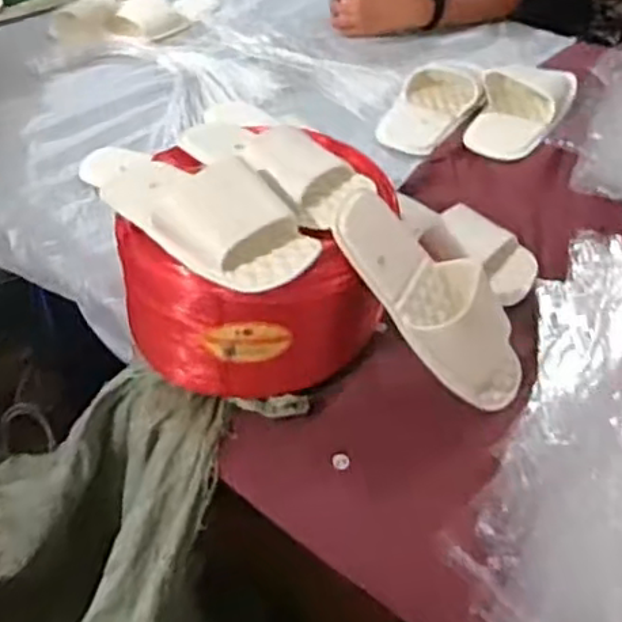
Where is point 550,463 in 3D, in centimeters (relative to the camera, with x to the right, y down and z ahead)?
(18.0, 10.8, 64.0)

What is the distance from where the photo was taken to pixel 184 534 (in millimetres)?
686

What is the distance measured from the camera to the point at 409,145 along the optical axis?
1.066 metres

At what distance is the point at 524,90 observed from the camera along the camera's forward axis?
117.0 centimetres

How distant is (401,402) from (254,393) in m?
0.129

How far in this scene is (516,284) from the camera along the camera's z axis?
84.1 centimetres

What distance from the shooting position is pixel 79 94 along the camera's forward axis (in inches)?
46.02

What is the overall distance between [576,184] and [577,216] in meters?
0.062

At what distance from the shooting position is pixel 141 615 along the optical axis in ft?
2.163

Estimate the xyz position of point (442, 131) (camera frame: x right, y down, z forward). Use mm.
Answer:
(187, -264, 1096)

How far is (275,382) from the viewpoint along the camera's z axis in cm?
71.8

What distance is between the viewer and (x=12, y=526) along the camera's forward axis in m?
0.852

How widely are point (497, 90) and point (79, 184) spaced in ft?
2.139

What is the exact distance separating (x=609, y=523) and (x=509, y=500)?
0.219 feet

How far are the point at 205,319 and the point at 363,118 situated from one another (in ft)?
1.838

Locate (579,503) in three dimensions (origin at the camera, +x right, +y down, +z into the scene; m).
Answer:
(0.190, 0.129, 0.610)

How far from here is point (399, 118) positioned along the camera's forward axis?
111.8 cm

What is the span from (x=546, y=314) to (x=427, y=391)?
0.188 metres
